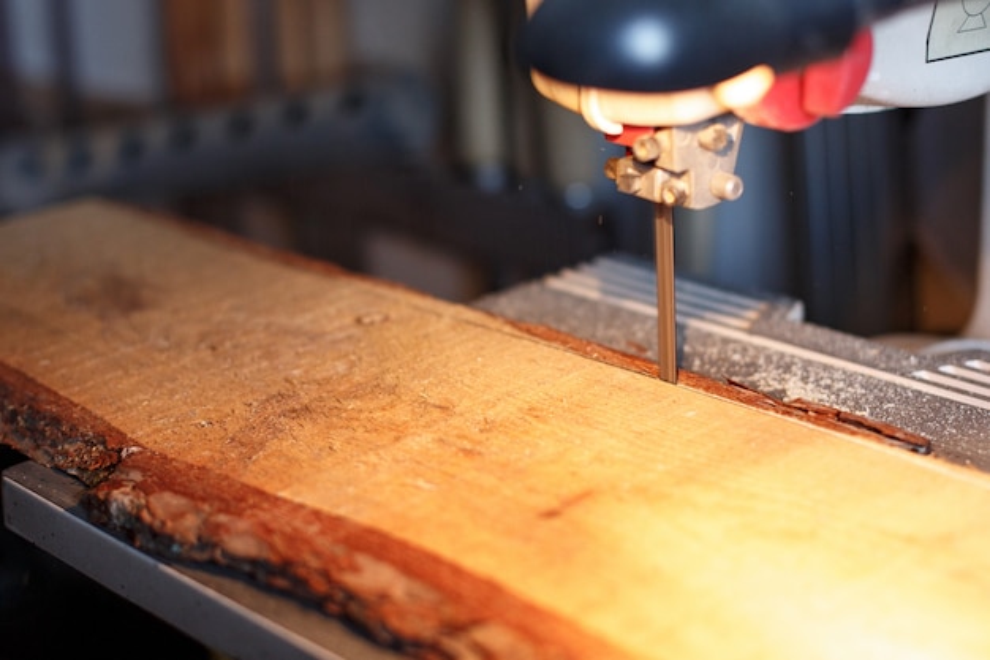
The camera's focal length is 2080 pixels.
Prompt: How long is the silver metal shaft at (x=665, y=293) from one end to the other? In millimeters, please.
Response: I'd put the silver metal shaft at (x=665, y=293) at 120 mm.

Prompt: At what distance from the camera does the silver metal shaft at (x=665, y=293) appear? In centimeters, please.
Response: It's 141 cm away.

